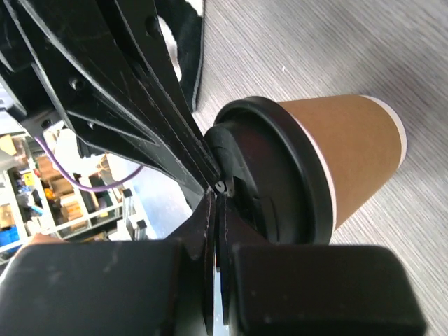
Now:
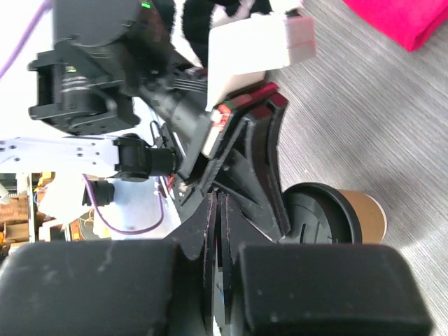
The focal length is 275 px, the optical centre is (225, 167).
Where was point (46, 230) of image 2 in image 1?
[86, 180]
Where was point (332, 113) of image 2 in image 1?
out of view
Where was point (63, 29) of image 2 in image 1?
out of view
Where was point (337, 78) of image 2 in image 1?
out of view
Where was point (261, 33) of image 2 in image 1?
out of view
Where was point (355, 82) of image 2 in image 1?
out of view
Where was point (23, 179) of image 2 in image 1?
[50, 137]
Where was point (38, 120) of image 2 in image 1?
out of view
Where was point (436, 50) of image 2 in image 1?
out of view
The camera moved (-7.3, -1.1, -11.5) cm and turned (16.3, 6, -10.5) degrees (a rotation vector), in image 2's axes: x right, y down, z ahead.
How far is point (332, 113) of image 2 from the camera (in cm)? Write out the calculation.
In image 1: out of view, so can't triangulate
Estimated depth ≈ 32.5 cm
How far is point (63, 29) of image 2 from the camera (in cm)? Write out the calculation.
In image 1: out of view, so can't triangulate
Estimated depth ≈ 17.4 cm
